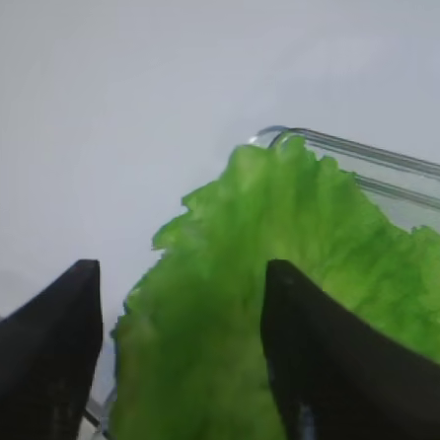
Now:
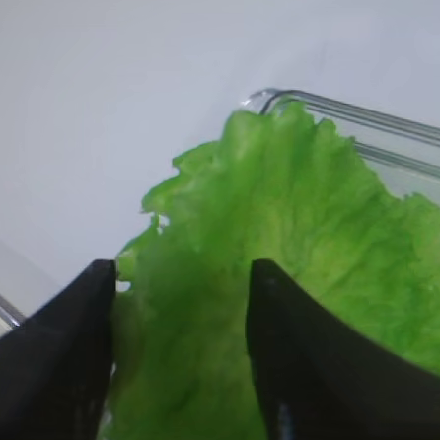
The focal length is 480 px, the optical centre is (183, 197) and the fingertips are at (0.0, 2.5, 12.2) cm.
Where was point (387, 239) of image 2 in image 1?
[395, 271]
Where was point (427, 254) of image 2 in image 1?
[436, 285]
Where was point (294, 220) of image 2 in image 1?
[301, 252]
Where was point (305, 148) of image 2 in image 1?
[308, 182]
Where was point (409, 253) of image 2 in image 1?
[418, 284]
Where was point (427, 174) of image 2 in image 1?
[432, 207]
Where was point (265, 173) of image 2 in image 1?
[271, 203]
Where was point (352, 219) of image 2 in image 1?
[359, 252]
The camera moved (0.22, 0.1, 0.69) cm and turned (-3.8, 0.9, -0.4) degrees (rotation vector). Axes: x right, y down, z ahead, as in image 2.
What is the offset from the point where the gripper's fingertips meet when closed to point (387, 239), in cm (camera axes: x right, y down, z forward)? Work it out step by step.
Same point in image 1: (395, 271)
Lens distortion: small
With the camera's turn undone = (395, 271) rotated by (3.8, -0.9, 0.4) degrees = (384, 240)
Disparity in x = 384 − 387 = -3 px, too small to triangulate
Depth ≈ 15.7 cm
Right of the camera = (x − centre x) × depth / focal length = (387 − 183) × 15.7 / 480 = 6.7 cm
Down from the camera = (y − centre y) × depth / focal length = (239 − 197) × 15.7 / 480 = 1.4 cm
From the fingertips = (right, down, depth) − fingertips = (6.7, 1.4, 15.7) − (0.0, 2.5, 12.2) = (6.7, -1.1, 3.5) cm
Between the fingers? no
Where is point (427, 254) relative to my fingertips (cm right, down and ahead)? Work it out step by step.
Same point in image 1: (436, 285)
Lens distortion: small
With the camera's turn undone = (436, 285) rotated by (3.8, -0.9, 0.4) degrees = (423, 254)
Disparity in x = 423 − 427 = -4 px, too small to triangulate
Depth ≈ 15.6 cm
Right of the camera = (x − centre x) × depth / focal length = (427 − 183) × 15.6 / 480 = 7.9 cm
Down from the camera = (y − centre y) × depth / focal length = (254 − 197) × 15.6 / 480 = 1.9 cm
From the fingertips = (right, down, depth) − fingertips = (7.9, 1.9, 15.6) − (0.0, 2.5, 12.2) = (7.9, -0.6, 3.4) cm
Between the fingers? no
